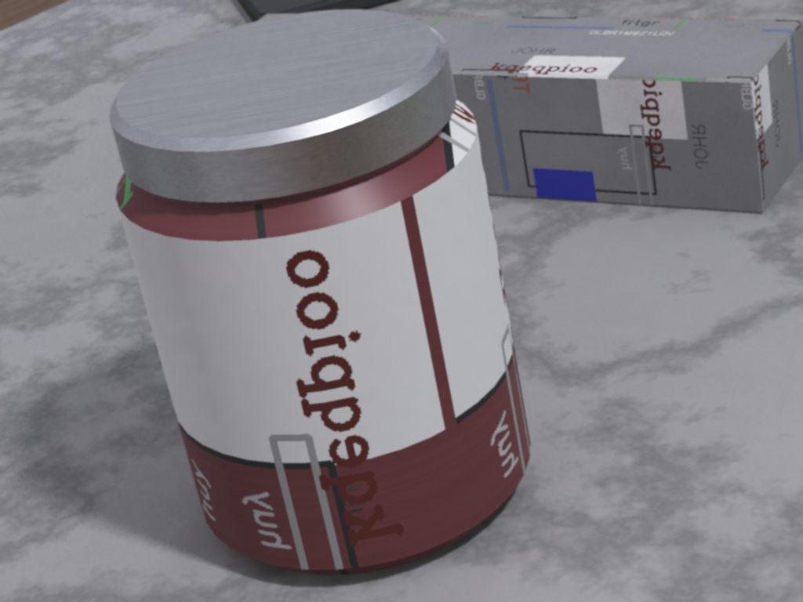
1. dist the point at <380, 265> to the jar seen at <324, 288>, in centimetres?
1.2 cm
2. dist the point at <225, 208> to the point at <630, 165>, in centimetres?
20.0 cm
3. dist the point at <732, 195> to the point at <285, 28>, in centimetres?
17.1 cm
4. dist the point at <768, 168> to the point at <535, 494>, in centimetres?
15.1 cm
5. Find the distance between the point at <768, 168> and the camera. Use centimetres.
51.5 cm
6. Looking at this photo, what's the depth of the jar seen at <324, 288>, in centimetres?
35.8 cm
